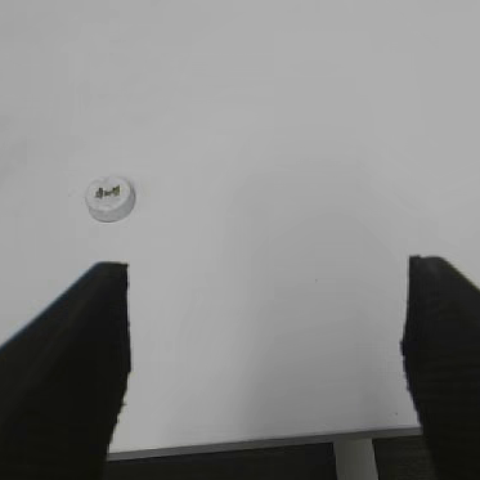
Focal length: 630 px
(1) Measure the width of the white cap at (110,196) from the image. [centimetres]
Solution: 2.9
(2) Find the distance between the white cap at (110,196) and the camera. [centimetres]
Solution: 39.1
